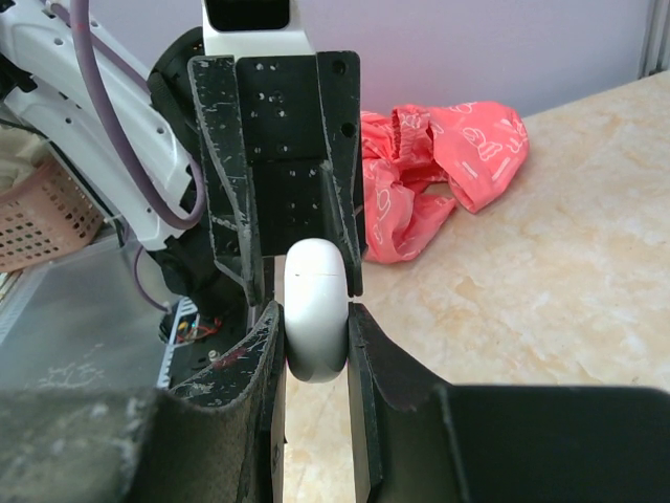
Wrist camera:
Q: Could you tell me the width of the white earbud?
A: 0.8 in.
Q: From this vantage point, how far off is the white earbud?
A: 5.1 in.
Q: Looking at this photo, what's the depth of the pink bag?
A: 22.6 in.
